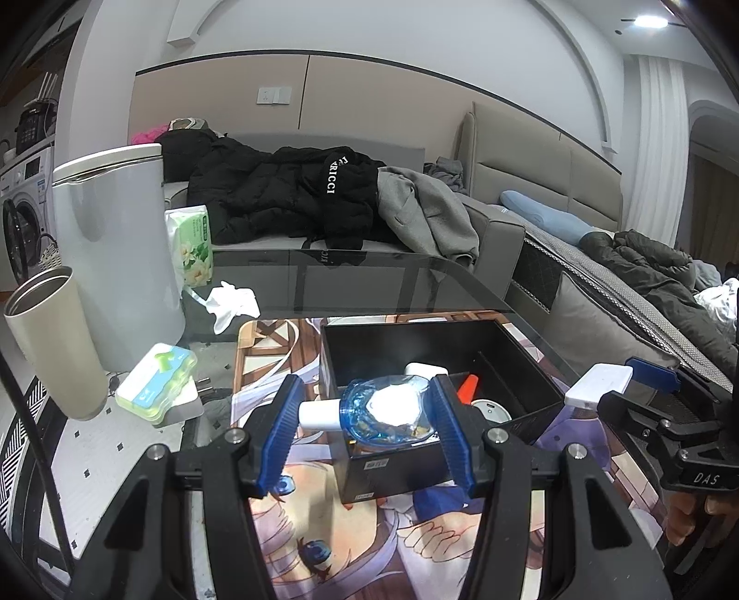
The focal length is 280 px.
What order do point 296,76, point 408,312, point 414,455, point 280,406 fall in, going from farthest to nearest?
point 296,76 → point 408,312 → point 414,455 → point 280,406

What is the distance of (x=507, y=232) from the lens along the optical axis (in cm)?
87.8

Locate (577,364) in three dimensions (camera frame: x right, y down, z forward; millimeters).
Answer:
(578, 159, 612)

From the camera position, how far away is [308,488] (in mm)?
172

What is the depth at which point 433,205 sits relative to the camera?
35.72 inches

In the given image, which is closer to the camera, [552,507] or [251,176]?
[552,507]

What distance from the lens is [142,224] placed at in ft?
0.641

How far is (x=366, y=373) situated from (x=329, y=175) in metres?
0.691

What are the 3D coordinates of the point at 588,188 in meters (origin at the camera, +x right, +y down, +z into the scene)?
(1.695, -0.908, 1.538)

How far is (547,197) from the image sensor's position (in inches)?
58.05

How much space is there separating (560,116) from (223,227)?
7.333 ft

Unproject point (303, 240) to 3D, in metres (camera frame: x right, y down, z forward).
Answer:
(-0.195, -0.203, 0.838)

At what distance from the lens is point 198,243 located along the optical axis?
1.146ft

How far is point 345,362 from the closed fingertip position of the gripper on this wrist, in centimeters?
11.9

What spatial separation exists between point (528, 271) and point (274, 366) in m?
1.088

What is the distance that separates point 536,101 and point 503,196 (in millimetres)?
876

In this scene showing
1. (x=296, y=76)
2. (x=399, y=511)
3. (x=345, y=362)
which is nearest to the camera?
(x=399, y=511)

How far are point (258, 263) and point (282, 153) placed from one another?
70.7 centimetres

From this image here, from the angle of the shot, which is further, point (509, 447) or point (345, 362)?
point (345, 362)

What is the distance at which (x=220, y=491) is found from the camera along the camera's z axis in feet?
0.170

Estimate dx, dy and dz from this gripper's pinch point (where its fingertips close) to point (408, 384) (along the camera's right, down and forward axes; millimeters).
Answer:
(18, -2, -16)

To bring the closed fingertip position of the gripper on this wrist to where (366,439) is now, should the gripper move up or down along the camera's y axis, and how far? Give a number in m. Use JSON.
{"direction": "down", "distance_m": 0.018}

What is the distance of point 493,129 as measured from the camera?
1249mm

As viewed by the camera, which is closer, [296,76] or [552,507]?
[552,507]

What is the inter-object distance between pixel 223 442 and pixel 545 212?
57.01 inches

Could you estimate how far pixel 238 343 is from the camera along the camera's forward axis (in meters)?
0.296

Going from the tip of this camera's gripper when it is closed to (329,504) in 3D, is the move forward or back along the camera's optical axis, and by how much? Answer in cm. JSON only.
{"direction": "forward", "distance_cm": 3.2}
